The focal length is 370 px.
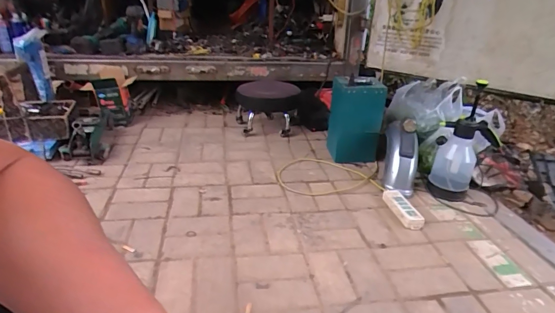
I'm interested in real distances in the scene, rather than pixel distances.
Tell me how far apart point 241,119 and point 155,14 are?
81.7 centimetres

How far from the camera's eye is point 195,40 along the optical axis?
2153 millimetres

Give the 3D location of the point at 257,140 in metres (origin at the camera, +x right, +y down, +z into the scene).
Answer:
(-0.096, -0.077, 1.711)

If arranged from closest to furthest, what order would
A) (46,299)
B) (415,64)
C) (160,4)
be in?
(46,299) → (415,64) → (160,4)

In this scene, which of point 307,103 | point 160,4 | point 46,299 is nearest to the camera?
point 46,299

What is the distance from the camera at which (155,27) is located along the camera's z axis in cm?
208.4

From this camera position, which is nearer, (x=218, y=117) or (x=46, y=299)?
(x=46, y=299)

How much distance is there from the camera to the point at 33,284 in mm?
232

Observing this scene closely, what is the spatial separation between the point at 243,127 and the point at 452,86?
94.2cm

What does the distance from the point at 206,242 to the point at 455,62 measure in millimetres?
1227

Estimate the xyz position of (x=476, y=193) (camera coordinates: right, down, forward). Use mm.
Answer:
(730, 136, 1340)

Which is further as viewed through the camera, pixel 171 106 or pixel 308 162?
pixel 171 106

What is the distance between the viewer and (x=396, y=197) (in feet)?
4.074

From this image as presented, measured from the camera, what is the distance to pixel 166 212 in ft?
3.846

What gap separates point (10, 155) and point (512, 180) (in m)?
1.559

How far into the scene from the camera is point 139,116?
1935 millimetres

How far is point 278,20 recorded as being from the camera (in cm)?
245.7

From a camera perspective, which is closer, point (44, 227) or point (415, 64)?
point (44, 227)

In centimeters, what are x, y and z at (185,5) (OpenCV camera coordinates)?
(-56.2, -92.4, 223.7)

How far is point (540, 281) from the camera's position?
95.4cm

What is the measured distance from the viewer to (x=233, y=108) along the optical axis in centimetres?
204.8

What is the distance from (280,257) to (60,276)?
0.812 metres

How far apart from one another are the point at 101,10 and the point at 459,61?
6.081 feet
